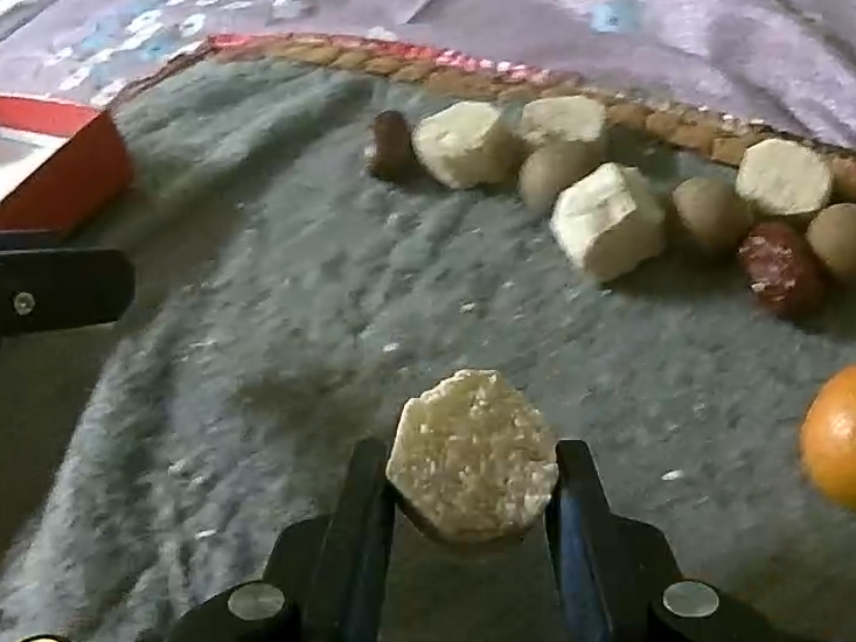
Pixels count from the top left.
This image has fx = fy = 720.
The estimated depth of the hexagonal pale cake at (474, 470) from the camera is 10.6 cm.
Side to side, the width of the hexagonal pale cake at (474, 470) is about 2.5 cm.
